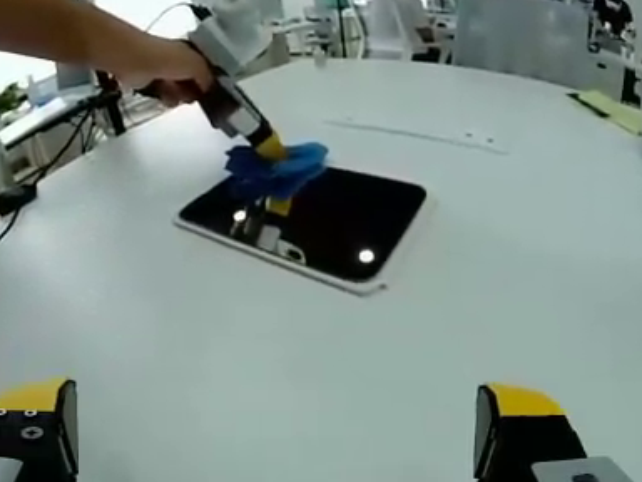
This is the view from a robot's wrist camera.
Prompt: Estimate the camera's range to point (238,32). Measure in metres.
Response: about 0.290 m

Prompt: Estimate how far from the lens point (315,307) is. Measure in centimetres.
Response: about 25.1 cm

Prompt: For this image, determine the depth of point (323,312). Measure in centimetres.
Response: about 24.7 cm

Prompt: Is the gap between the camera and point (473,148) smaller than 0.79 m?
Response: yep

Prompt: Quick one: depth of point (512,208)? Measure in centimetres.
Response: about 32.7 cm

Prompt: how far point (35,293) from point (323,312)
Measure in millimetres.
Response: about 297 mm

